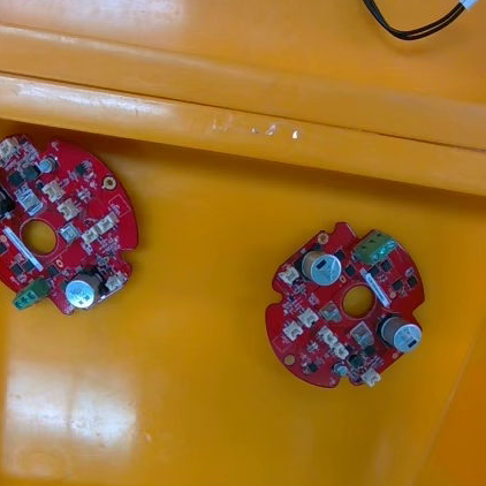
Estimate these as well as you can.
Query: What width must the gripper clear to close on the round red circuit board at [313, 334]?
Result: 0.090m
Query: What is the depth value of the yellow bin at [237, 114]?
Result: 0.163m
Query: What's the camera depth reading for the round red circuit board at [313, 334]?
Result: 0.250m
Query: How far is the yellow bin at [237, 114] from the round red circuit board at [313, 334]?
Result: 0.132m
